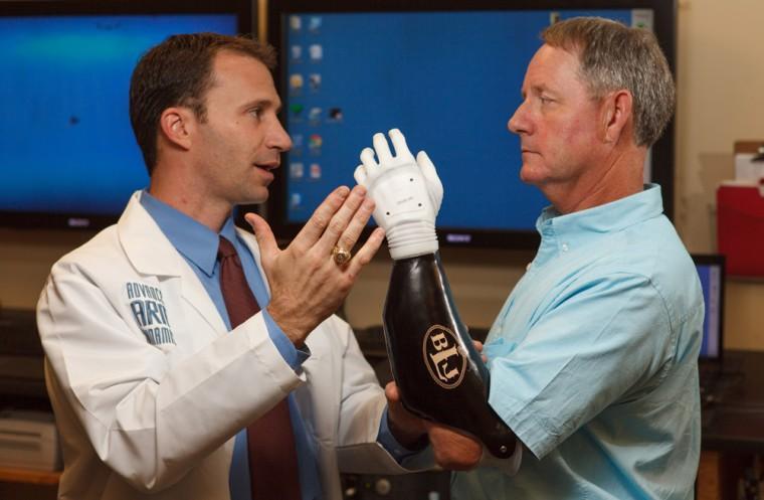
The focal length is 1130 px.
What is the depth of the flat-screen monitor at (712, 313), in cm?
261.9
